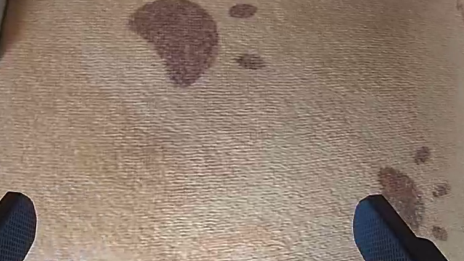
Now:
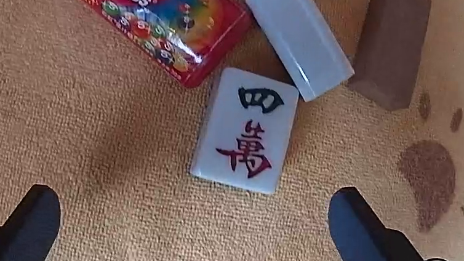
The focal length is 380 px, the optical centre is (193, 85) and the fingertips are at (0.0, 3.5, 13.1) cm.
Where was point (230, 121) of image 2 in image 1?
out of view
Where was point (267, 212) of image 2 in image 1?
[4, 82]
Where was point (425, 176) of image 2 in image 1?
[168, 32]
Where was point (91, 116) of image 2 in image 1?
out of view
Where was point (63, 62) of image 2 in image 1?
out of view
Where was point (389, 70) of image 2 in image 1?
out of view
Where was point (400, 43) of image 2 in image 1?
out of view
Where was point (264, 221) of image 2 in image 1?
[2, 90]
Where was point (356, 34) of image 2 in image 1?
out of view
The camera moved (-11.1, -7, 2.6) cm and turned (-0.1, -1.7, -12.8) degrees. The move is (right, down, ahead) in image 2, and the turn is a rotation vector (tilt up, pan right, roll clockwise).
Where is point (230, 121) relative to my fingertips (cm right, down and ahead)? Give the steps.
In image 1: out of view, so can't triangulate
Depth ~ 12.5 cm
Right of the camera = (x - centre x) * depth / focal length = (230 - 193) * 12.5 / 380 = 1.2 cm
Down from the camera = (y - centre y) * depth / focal length = (121 - 85) * 12.5 / 380 = 1.2 cm
Offset = (right, down, depth) - fingertips = (1.2, 1.2, 12.5) - (0.0, 3.5, 13.1) = (1.2, -2.3, -0.6) cm
Between the fingers? no
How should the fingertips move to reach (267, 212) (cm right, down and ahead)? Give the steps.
In image 1: (4, 82)
Lens distortion: too large to triangulate
Depth ~ 13.9 cm
Right of the camera ~ 2.9 cm
Down from the camera ~ 4.9 cm
Offset = (right, down, depth) - fingertips = (2.9, 4.9, 13.9) - (0.0, 3.5, 13.1) = (2.9, 1.4, 0.8) cm
Between the fingers? maybe
